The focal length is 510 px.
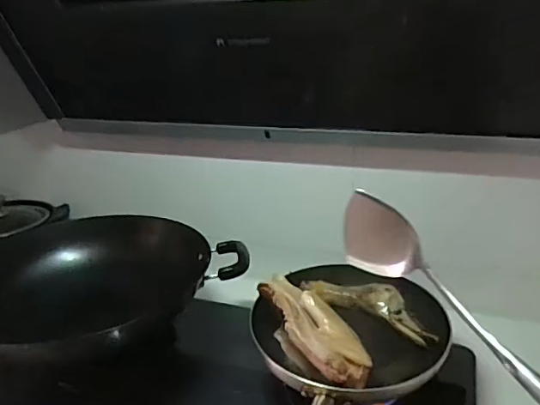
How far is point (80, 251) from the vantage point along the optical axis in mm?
880

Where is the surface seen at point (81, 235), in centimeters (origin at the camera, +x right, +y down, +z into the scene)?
(-32.8, 5.8, 88.3)

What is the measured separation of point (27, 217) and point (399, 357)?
828 millimetres

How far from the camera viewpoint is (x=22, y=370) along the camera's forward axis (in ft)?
2.595

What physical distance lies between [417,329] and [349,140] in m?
0.344

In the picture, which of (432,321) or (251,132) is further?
(251,132)

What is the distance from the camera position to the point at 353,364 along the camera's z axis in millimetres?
616

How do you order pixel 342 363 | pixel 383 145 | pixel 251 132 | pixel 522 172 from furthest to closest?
pixel 251 132 → pixel 383 145 → pixel 522 172 → pixel 342 363

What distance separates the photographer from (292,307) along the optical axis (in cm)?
65.9

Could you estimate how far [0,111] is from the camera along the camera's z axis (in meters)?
1.082

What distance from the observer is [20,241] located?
2.729ft

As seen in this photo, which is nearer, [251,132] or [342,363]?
[342,363]

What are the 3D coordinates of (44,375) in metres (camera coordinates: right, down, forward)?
(-0.357, 0.273, 0.800)

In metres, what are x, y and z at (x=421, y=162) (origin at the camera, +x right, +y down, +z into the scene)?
(0.260, -0.068, 0.866)

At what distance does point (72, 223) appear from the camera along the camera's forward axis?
87.7 cm

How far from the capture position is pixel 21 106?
1103mm

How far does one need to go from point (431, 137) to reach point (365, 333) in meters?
0.342

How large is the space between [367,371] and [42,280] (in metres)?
0.549

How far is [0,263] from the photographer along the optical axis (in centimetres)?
81.0

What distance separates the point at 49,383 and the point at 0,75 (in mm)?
637

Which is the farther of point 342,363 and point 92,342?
point 92,342

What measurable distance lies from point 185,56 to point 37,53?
256 millimetres

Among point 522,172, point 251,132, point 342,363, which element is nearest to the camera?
point 342,363
